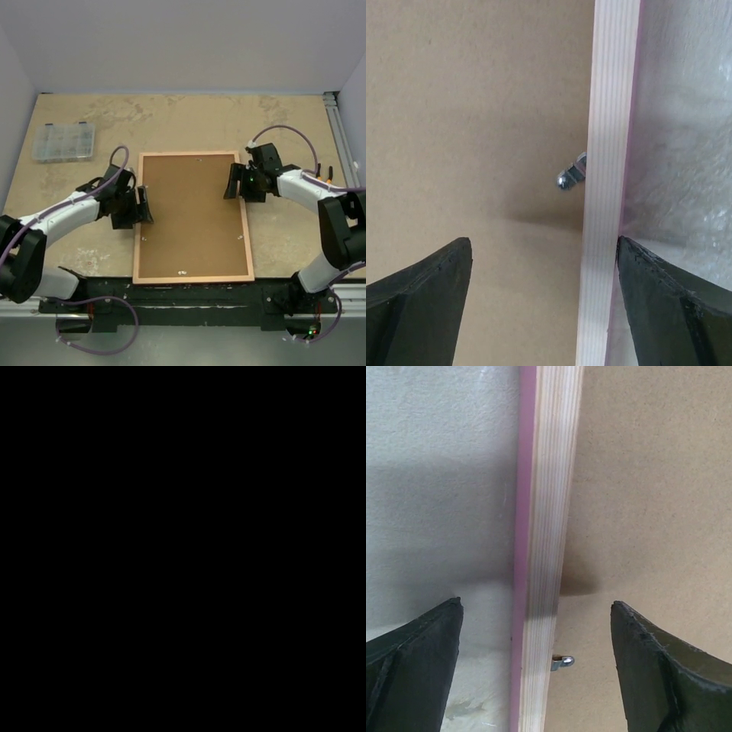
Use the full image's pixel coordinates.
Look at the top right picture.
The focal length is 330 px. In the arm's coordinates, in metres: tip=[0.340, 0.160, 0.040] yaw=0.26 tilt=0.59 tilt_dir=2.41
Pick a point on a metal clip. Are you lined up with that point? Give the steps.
Metal clip: pixel (570, 173)
Spot straight below the gripper: (556, 222)
Gap right in the picture ≈ 0.007 m
Gap up in the picture ≈ 0.028 m
Picture right, in the arm's axes = (cos(yaw), sin(yaw)) = (cos(0.26), sin(0.26)) = (0.966, 0.257)
Picture up, in the arm's axes = (-sin(yaw), cos(yaw)) = (-0.257, 0.966)
Move = gap right * picture right + gap up * picture up = 0.007 * (0.966, 0.257) + 0.028 * (-0.257, 0.966) = (0.000, 0.029) m
Goal = tip + move = (0.340, 0.160) + (0.000, 0.029) = (0.340, 0.189) m
Distance to move = sqrt(0.000^2 + 0.029^2) = 0.029 m
Lined up (within 0.02 m)? 0.029 >= 0.02, so no
